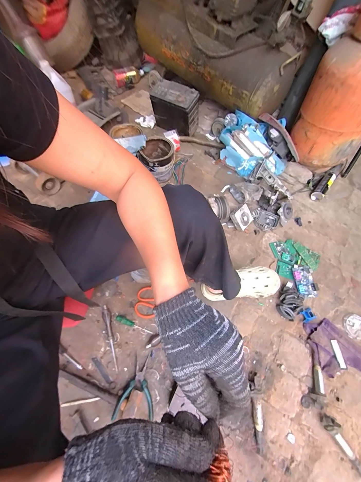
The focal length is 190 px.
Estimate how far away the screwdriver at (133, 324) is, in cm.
69.1
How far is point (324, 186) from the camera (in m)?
0.931
